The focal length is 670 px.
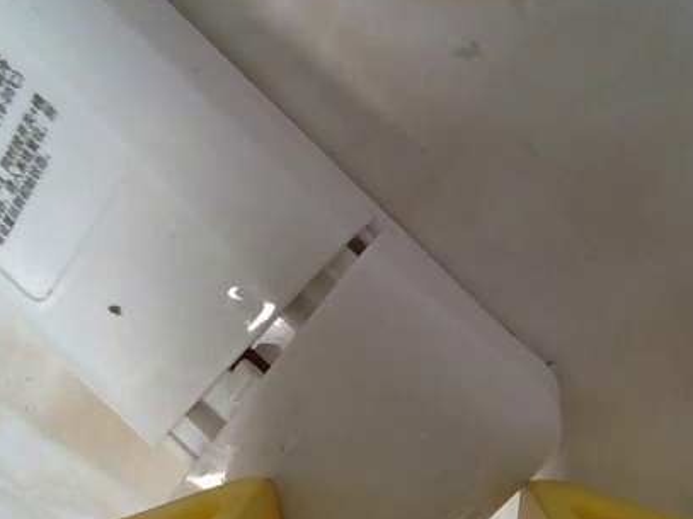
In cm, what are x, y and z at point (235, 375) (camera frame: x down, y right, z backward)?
(1.6, -1.5, -9.4)

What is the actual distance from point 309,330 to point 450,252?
0.02 metres

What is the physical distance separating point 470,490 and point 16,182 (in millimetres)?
74

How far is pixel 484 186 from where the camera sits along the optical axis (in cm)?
8.9

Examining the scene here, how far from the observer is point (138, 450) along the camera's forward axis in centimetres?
13.1

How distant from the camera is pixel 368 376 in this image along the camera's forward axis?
85 mm

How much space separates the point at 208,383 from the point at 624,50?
6.9 centimetres

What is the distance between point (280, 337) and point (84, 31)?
4.6 cm

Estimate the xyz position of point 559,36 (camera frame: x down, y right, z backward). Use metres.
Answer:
(-0.027, 0.026, -0.079)

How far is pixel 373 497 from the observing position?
8.9 centimetres

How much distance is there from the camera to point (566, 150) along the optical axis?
0.273 ft

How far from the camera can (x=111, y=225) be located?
3.58 inches

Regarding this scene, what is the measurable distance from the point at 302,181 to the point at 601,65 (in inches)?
1.54

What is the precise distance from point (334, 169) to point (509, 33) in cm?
2.9

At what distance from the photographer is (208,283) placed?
0.09m

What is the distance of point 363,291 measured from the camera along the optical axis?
0.276 ft

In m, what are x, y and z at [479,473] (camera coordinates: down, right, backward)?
(0.027, 0.017, -0.084)

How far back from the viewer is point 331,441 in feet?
0.29
